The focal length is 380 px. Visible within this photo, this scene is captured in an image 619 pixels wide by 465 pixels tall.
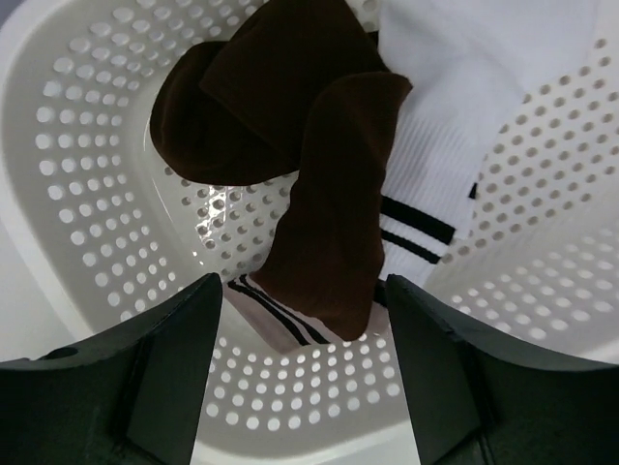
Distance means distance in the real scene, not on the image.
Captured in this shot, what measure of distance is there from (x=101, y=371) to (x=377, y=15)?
0.212 m

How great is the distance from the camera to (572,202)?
0.783 feet

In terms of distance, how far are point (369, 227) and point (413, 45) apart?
0.327 ft

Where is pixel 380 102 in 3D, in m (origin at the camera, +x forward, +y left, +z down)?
(0.179, -0.033, -0.064)

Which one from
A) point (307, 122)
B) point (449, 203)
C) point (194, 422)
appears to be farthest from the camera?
point (449, 203)

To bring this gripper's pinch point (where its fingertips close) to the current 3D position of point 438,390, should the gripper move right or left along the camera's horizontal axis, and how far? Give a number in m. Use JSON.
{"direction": "right", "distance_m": 0.033}

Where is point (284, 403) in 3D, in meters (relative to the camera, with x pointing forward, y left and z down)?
(0.219, 0.015, 0.098)

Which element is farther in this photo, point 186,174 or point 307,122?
point 186,174

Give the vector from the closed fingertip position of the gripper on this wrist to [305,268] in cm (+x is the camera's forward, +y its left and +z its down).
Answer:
(4.5, 0.1, -0.2)

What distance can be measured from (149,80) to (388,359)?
212mm

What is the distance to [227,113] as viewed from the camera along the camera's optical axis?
0.698 feet

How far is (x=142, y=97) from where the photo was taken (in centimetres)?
21.6

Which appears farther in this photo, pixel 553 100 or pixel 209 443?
pixel 553 100

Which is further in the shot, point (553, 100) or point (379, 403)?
point (553, 100)

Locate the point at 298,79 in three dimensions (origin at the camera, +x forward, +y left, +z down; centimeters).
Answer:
(19.2, 0.6, -8.0)

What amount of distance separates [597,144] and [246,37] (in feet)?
0.711

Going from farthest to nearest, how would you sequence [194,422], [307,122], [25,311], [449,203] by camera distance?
[25,311], [449,203], [307,122], [194,422]

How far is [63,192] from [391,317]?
0.538 feet

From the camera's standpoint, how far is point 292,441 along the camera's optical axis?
19.8 cm

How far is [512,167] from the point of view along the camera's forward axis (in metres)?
0.233

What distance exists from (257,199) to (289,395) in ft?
0.397

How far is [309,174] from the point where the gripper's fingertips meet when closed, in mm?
62

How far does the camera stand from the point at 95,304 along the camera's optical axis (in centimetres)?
18.0

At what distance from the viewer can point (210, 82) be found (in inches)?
7.58

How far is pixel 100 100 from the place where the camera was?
0.193 meters

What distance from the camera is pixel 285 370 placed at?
24.0cm

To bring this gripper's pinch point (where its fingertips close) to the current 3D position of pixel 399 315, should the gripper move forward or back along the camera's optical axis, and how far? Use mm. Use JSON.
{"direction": "back", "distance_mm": 21}
